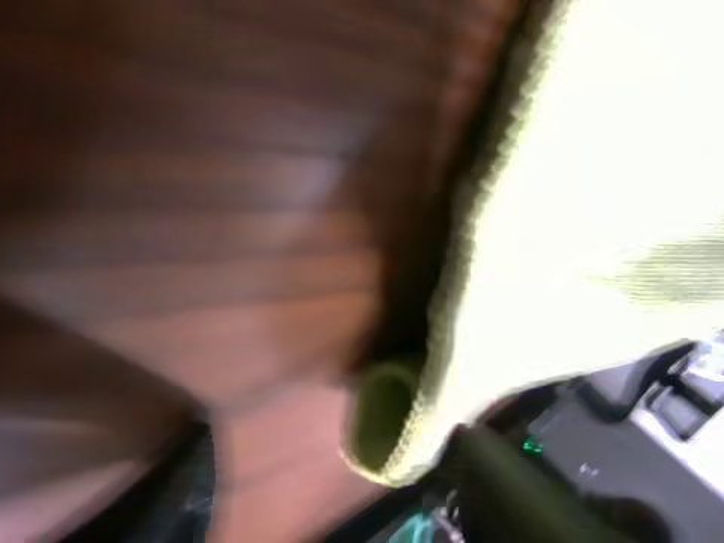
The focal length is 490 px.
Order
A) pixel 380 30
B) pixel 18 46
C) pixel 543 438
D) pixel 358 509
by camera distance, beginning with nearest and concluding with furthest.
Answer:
pixel 18 46, pixel 380 30, pixel 358 509, pixel 543 438

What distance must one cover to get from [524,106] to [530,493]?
2.37 inches

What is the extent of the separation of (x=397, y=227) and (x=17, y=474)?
0.238 ft

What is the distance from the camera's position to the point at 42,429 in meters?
0.064

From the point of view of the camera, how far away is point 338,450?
17.5 centimetres

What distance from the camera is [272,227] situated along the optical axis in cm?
6.9

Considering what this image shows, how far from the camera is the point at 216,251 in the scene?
0.064m

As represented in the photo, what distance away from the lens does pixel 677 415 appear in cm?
165.3

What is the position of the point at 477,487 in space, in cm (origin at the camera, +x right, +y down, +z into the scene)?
(1.9, 3.5, 8.1)

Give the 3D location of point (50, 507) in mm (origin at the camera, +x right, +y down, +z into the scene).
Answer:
(-52, 39, 78)

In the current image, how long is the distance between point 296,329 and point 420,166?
3.8cm

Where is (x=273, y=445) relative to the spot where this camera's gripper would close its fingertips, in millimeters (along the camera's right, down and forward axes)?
(-16, 13, 34)

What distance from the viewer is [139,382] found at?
7.2cm

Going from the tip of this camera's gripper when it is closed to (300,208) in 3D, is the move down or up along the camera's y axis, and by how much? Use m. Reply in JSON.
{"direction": "up", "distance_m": 0.043}

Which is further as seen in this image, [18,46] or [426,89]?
[426,89]

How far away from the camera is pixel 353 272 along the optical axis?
0.094 metres

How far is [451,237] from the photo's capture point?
11.4 centimetres

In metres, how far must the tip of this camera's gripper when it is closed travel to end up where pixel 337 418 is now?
0.055

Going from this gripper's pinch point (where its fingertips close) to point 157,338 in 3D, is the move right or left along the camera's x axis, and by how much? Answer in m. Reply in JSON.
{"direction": "left", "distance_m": 0.022}

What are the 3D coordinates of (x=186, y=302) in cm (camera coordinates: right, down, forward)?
(-2.5, 0.4, 6.7)

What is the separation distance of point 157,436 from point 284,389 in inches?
1.19

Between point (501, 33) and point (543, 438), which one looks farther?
point (543, 438)

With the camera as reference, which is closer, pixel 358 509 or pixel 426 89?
pixel 426 89

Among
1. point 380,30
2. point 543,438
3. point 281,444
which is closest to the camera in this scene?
point 380,30

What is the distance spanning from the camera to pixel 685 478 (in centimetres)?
326.8

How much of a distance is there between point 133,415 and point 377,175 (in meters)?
0.055

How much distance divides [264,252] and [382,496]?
11.36 inches
